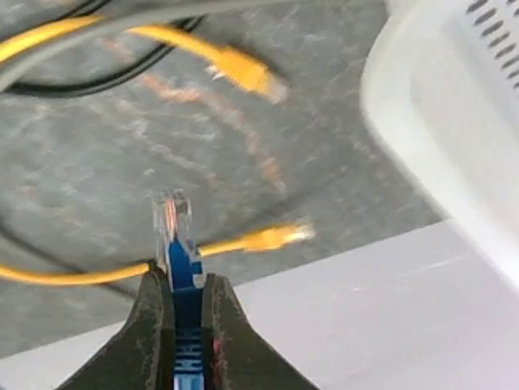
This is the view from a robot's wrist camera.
pointing line of jaws within 1 inch of the yellow plug at <250, 73>
A. No B. Yes
A
Approach-axis distance from fingertips to the yellow plug at <250, 73>, please.
A. 1 inch B. 6 inches C. 4 inches D. 2 inches
B
